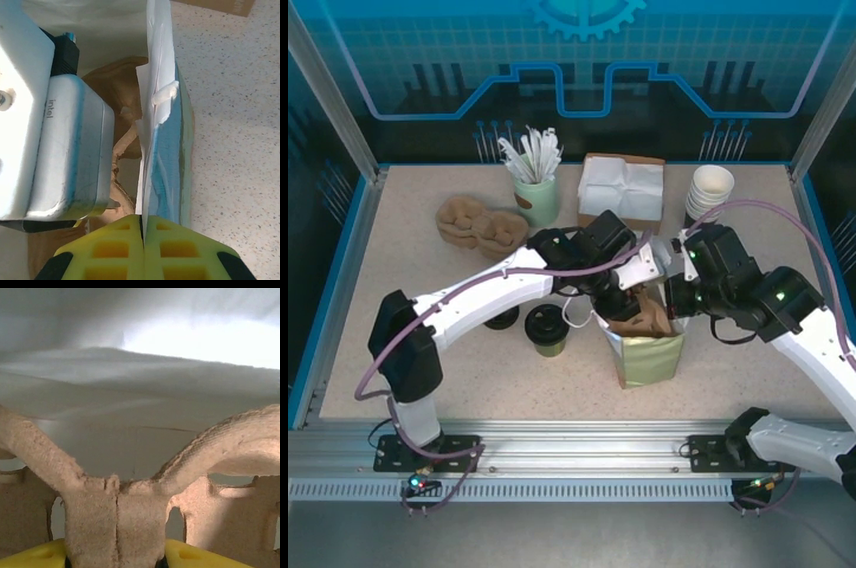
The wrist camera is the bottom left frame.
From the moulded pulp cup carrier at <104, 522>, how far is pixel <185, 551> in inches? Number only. 1.0
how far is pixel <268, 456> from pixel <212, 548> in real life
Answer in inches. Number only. 2.0
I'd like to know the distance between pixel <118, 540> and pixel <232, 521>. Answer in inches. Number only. 2.5
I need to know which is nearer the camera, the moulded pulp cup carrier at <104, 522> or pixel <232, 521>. moulded pulp cup carrier at <104, 522>
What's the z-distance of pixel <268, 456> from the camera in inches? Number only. 3.2
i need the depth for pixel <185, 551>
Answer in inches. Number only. 3.1
